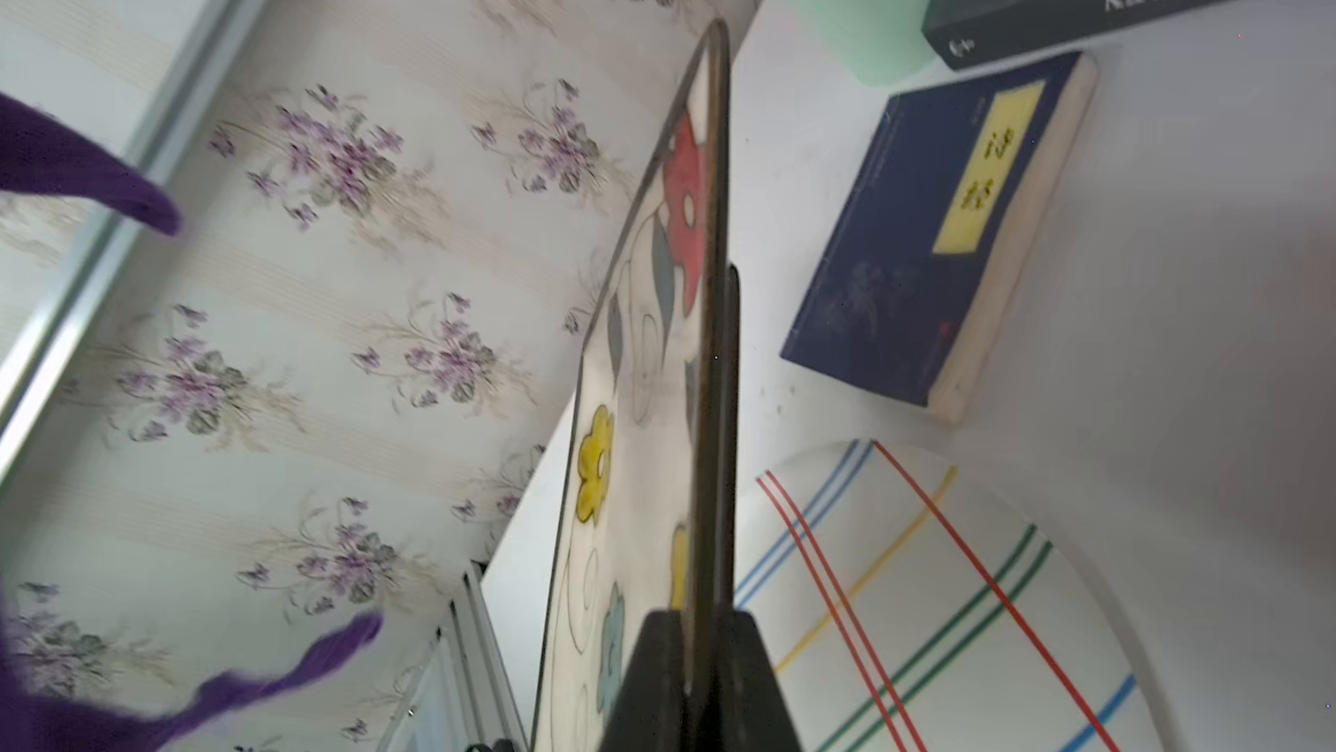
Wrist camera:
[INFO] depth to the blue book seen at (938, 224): 33 cm.
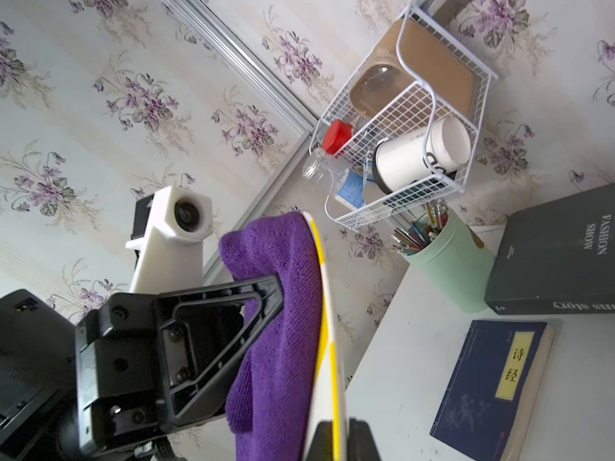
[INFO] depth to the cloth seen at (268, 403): 13 cm.
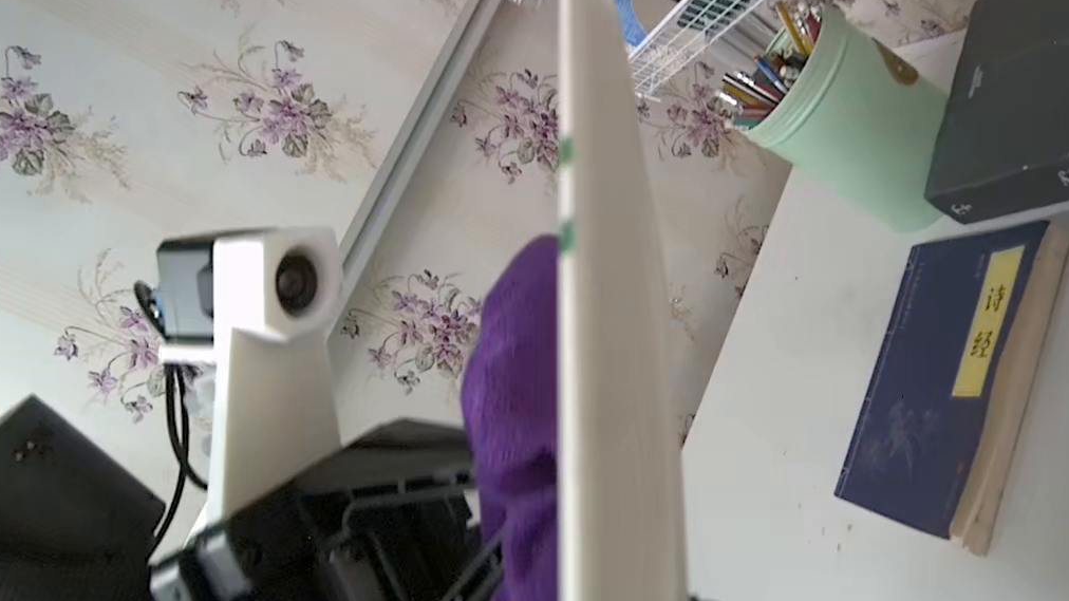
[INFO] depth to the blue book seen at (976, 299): 46 cm.
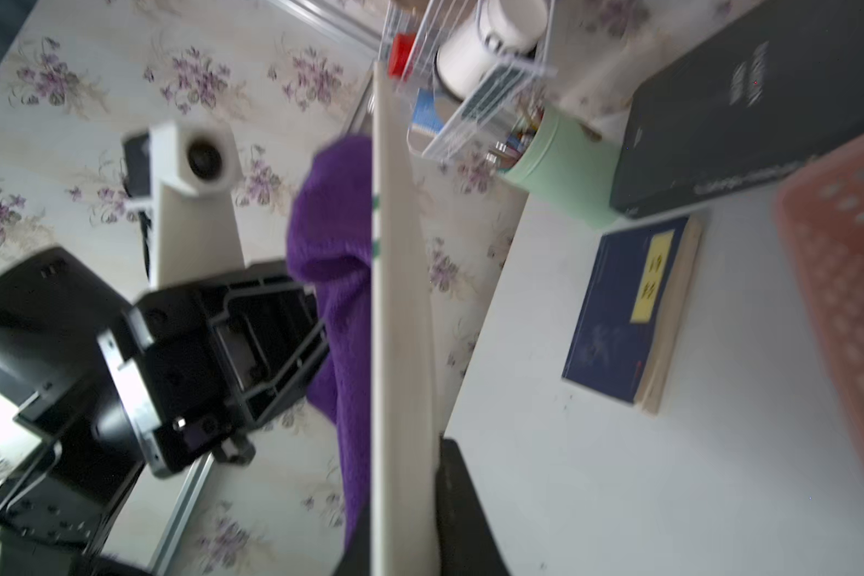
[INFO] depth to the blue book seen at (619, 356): 39 cm.
